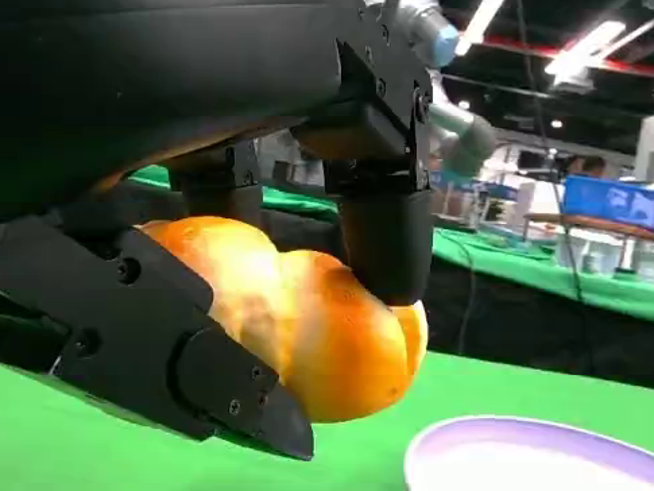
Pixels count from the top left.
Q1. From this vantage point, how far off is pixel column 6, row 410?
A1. 28.1 centimetres

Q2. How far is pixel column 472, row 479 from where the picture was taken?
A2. 26.9 centimetres

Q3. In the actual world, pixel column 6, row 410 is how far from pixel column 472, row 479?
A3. 24.4 centimetres

